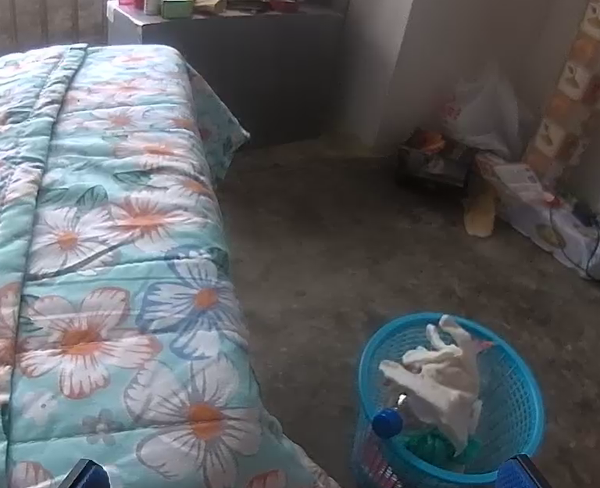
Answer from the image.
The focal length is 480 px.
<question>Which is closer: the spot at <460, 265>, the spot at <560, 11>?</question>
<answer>the spot at <460, 265></answer>
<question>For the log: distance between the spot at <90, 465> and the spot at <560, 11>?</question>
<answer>roughly 173.9 centimeters</answer>
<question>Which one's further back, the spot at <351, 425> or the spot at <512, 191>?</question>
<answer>the spot at <512, 191></answer>
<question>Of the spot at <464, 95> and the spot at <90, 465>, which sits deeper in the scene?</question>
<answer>the spot at <464, 95></answer>
